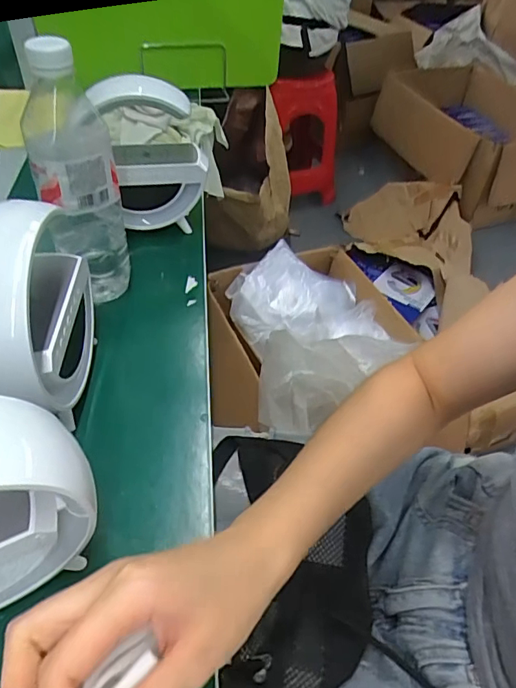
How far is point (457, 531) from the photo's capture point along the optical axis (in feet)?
1.433

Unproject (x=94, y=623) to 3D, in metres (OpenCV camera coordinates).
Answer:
(-0.070, 0.119, 0.205)

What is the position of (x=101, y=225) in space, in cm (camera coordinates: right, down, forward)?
(-14.8, -11.2, 45.4)

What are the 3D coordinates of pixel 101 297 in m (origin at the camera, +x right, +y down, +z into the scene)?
(-0.160, -0.047, 0.489)

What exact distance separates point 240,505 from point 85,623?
36.1cm

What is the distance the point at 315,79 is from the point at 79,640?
1.767 metres

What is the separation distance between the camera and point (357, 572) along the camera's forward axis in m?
0.448

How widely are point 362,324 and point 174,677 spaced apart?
100.2cm

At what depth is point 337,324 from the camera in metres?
1.124

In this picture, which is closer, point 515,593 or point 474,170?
point 515,593

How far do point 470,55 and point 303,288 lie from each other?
1.823 m

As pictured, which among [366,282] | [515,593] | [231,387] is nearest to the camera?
[515,593]

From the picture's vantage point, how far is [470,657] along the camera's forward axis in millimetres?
370

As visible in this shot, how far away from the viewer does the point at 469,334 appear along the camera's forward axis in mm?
346

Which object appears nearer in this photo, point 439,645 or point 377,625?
point 439,645

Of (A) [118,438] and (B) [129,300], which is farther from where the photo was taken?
(B) [129,300]

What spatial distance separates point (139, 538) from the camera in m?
0.329

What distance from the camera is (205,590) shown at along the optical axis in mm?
231

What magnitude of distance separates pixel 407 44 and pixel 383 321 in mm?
1979

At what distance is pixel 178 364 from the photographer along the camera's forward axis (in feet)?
1.456

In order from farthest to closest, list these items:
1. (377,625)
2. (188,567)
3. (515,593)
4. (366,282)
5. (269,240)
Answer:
(269,240) → (366,282) → (377,625) → (515,593) → (188,567)

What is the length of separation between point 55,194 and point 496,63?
249.2 centimetres

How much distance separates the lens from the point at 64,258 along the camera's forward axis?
395 mm
